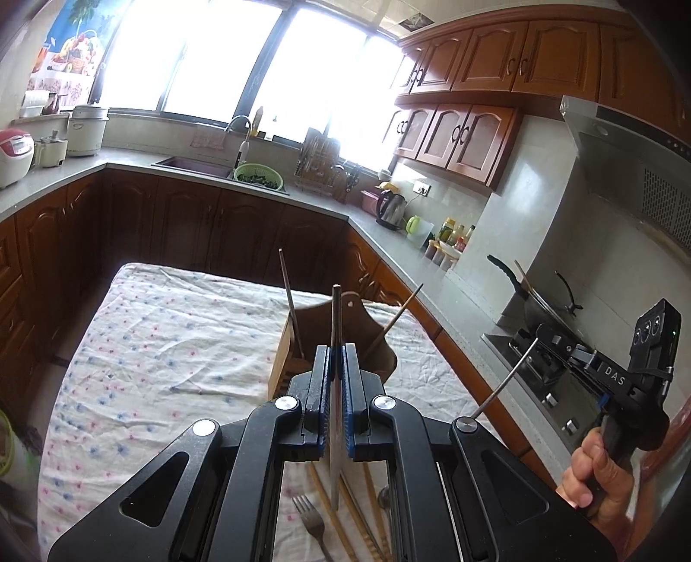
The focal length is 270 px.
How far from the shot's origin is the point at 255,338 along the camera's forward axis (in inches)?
18.23

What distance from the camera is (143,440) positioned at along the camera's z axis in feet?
0.713

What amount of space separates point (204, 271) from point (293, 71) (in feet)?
5.213

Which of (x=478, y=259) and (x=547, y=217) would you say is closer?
(x=547, y=217)

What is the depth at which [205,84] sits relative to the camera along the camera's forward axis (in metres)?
1.391

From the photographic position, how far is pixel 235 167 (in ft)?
4.921

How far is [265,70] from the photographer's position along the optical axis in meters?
1.453

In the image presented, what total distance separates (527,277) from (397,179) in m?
1.531

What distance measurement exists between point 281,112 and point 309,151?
1.599 feet

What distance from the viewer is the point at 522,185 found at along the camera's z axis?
0.821 m

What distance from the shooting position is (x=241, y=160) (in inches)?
58.91

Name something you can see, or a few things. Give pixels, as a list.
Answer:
- wooden holder [302,342]

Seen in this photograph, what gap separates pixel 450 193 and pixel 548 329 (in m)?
1.543

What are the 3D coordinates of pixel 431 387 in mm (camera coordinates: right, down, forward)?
(212, 223, 515)

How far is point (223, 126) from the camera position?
1.526 metres

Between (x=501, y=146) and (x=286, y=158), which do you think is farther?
(x=286, y=158)

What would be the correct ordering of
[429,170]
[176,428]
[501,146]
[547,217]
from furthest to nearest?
1. [429,170]
2. [501,146]
3. [547,217]
4. [176,428]

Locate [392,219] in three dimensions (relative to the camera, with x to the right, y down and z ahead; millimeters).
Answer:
(372, -401, 1599)
